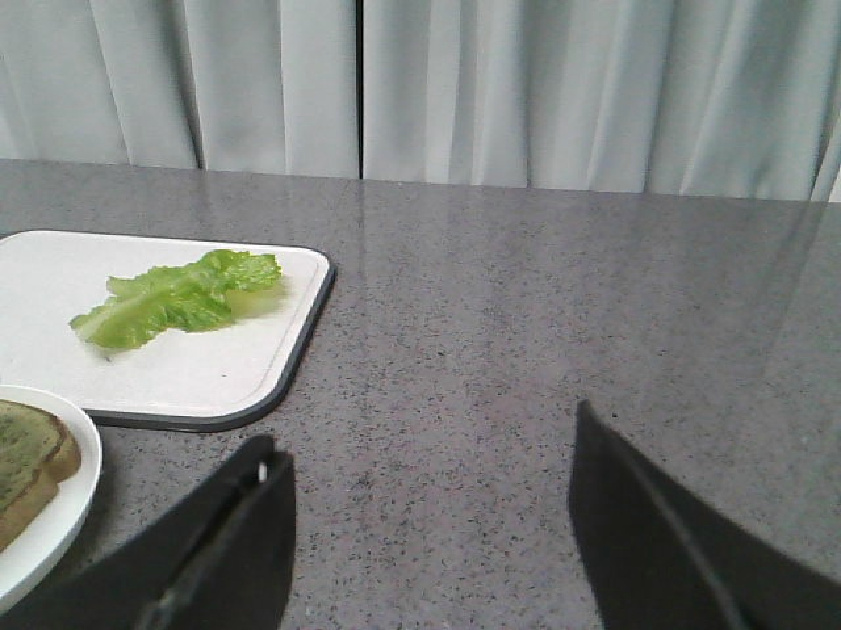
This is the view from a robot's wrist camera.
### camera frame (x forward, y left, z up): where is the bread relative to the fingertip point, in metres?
(0.228, 0.202, -0.048)

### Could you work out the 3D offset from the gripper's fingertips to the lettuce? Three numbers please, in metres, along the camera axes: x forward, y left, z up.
(0.373, 0.175, 0.033)

